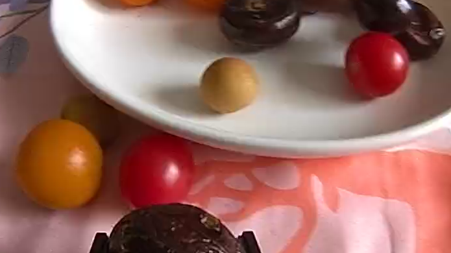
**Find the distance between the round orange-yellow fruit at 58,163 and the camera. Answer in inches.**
Its depth is about 6 in.

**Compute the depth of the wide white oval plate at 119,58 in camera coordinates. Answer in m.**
It's roughly 0.20 m from the lens.

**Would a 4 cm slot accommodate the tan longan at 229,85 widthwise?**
yes

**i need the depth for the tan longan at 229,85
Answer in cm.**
Estimated at 16 cm.

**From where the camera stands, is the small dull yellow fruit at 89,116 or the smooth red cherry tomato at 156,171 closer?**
Should be the smooth red cherry tomato.

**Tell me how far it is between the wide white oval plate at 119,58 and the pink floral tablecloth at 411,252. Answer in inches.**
Around 6 in.

